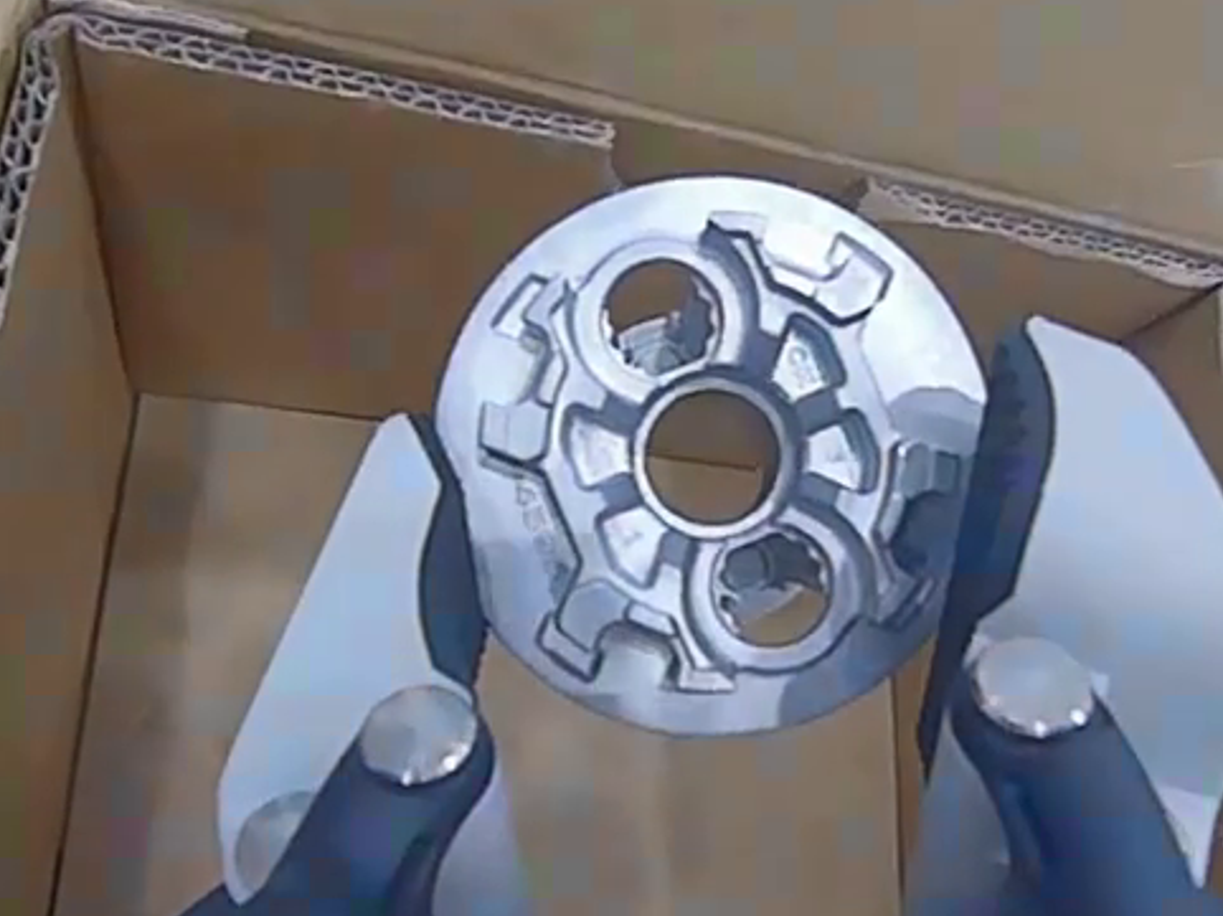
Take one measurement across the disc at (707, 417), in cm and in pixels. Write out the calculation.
Physical size ≈ 5.4 cm
Edge pixels: (643, 728), (757, 179)
Apparent size = √((757 - 643)² + (728 - 179)²) = 561 px
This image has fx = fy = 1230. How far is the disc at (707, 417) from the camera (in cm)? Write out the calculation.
Distance = focal length · physical size / apparent size = 1230 · 5.4 / 561 = 11.8 cm
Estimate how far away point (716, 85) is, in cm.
21.6
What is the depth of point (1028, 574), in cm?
9.4
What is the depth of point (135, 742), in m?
0.287
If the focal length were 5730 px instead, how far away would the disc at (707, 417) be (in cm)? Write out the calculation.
Distance = focal length · physical size / apparent size = 5730 · 5.4 / 561 = 55.2 cm
